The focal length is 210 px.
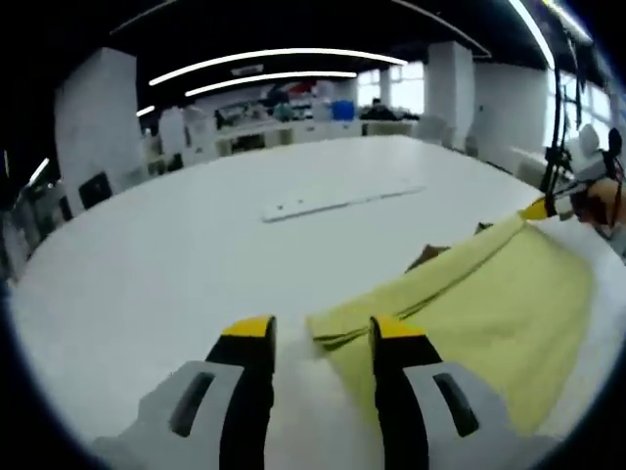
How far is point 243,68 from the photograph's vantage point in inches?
164.77

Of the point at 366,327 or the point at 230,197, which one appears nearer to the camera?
the point at 366,327

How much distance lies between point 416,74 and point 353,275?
565.2 centimetres

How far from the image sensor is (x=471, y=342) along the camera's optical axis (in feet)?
0.336

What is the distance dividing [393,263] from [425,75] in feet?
17.055

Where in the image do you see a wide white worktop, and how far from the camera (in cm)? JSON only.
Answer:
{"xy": [196, 245], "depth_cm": 23.9}

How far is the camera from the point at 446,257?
0.557ft

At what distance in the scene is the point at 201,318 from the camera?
146 mm

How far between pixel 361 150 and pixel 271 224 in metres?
0.484

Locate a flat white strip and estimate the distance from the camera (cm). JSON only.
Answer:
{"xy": [337, 203], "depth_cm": 30.7}

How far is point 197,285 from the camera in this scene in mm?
179

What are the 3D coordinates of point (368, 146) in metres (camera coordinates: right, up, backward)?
(0.172, 0.300, -0.695)

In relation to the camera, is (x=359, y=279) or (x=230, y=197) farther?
(x=230, y=197)

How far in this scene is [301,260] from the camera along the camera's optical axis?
0.674ft

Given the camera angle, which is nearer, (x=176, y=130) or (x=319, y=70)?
(x=176, y=130)

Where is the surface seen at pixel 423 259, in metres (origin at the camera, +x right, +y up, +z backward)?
(0.100, -0.029, -0.184)

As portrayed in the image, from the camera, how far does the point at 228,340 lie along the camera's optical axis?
3.08 inches

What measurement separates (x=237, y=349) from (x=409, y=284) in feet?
0.431

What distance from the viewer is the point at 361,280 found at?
178 millimetres

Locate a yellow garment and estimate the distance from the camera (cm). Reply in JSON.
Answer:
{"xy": [489, 304], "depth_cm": 12.6}
